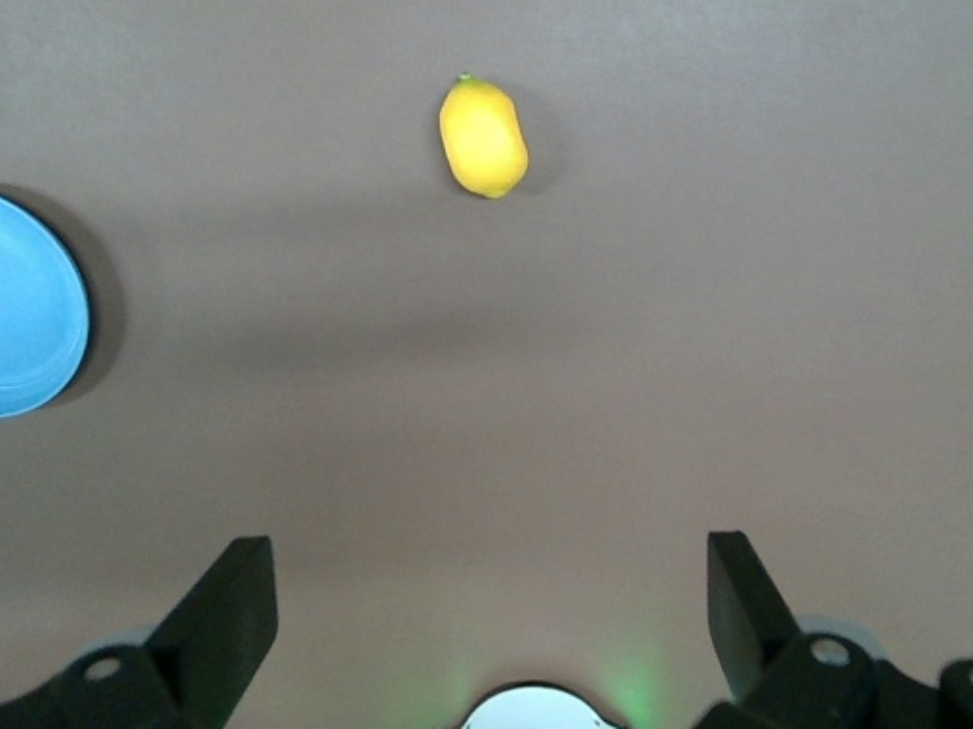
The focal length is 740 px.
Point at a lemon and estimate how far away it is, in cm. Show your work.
Location: (480, 124)
Edges: (464, 73), (499, 197)
Size in the image = √((499 - 464)² + (197 - 73)²) = 129 px
True size ≈ 9.5 cm
Distance = focal length · true size / size in the image = 740 · 9.5 / 129 = 54.5 cm
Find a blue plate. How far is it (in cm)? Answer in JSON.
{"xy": [6, 286], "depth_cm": 60.6}
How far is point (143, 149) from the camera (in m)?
0.583
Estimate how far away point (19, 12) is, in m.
0.558
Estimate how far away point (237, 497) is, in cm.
66.0
